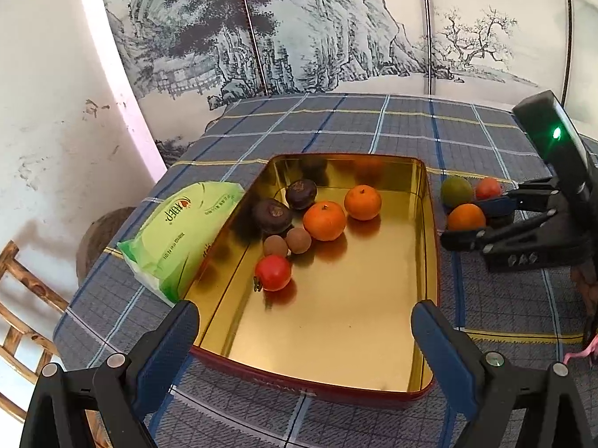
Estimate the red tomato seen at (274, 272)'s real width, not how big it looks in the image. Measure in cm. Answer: roughly 3.1 cm
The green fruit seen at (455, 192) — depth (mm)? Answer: It's about 257 mm away.
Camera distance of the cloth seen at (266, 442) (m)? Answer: I'd say 0.143 m.
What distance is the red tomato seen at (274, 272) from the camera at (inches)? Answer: That's 8.7 in.
